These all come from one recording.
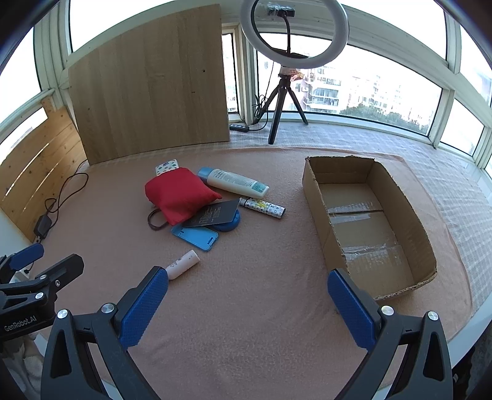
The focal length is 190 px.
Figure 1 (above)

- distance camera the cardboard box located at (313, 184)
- 28.0 cm
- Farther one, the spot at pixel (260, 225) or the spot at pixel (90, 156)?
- the spot at pixel (90, 156)
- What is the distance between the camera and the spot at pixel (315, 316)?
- 20.9 cm
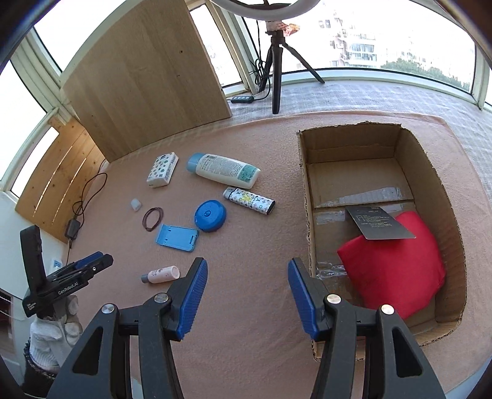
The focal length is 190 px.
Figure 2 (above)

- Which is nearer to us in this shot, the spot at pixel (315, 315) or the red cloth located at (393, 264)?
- the spot at pixel (315, 315)
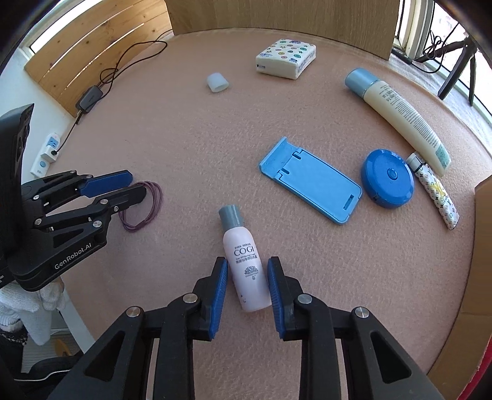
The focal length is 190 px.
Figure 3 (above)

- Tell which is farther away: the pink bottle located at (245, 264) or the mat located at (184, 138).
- the mat
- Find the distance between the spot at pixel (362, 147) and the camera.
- 13.9 cm
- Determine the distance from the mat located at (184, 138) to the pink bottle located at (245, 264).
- 14.1 cm
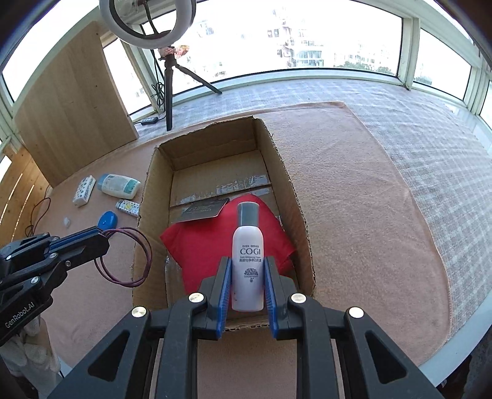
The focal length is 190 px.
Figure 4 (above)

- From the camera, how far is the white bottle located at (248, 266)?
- 11.2 cm
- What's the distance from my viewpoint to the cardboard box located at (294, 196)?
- 17.5 cm
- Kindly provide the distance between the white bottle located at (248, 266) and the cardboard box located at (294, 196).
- 9.0 cm
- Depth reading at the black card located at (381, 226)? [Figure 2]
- 14.9 cm
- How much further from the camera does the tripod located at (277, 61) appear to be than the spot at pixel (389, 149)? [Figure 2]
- 8.5 cm
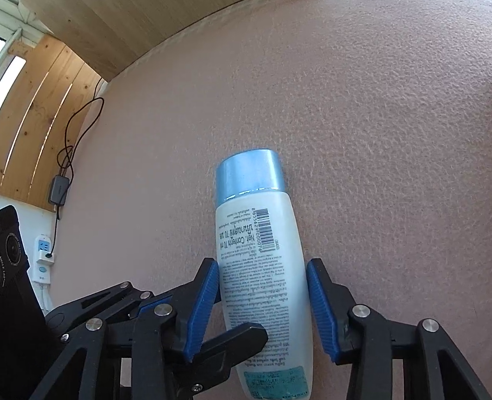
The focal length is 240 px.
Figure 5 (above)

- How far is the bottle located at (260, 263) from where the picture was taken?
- 11.0 cm
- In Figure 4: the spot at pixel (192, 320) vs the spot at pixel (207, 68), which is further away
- the spot at pixel (207, 68)
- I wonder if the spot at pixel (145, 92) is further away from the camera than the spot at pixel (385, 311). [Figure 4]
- yes
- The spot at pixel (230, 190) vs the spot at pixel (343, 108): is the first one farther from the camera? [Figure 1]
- no
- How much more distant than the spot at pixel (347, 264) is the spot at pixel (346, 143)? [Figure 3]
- 2.6 cm
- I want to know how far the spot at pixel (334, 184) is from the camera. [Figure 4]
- 24.7 cm
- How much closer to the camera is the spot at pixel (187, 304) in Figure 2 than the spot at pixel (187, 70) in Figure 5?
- 19.0 cm
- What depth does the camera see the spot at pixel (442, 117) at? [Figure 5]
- 10.0 cm
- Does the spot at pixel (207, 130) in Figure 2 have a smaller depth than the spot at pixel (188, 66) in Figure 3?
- no
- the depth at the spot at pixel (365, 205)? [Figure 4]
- 22.1 cm
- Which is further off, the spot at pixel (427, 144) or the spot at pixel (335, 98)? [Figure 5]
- the spot at pixel (335, 98)
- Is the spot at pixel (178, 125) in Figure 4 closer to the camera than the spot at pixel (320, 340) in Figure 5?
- no
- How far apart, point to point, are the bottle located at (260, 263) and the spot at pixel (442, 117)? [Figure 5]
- 13.4 cm
